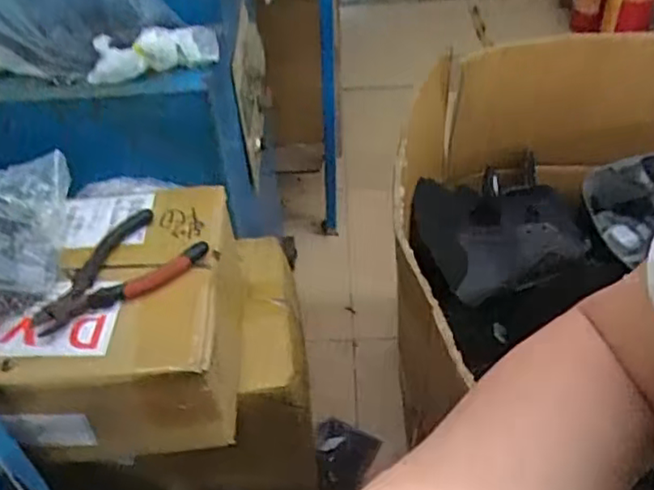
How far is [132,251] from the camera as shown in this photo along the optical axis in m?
0.584

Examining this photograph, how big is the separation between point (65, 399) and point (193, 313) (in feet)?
0.392

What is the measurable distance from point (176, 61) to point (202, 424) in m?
0.374

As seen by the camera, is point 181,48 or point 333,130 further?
point 333,130

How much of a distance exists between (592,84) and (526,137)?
0.500 ft

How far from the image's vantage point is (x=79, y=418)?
1.744ft

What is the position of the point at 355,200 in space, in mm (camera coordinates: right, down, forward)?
(70, -107, 1567)

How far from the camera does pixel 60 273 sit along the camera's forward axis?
1.836 feet

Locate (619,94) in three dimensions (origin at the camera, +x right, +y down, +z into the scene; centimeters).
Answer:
(46.8, -24.1, 104.1)

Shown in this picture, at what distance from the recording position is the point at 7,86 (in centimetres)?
68.8

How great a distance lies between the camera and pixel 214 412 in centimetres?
53.9

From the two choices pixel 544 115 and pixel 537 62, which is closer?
pixel 537 62

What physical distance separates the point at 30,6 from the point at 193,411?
0.412m

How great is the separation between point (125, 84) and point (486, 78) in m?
0.555

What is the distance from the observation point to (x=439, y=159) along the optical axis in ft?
3.864

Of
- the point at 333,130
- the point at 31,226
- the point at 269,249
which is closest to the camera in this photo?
the point at 31,226

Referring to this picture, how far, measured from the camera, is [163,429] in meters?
0.552

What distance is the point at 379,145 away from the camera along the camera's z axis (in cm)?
146.8

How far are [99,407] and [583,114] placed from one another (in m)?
0.906

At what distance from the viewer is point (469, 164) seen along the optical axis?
1.210 metres

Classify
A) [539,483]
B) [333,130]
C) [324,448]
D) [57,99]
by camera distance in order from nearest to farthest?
[539,483] < [57,99] < [324,448] < [333,130]

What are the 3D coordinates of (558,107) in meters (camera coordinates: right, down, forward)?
(0.385, -0.230, 1.081)

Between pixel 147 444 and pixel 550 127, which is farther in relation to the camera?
pixel 550 127
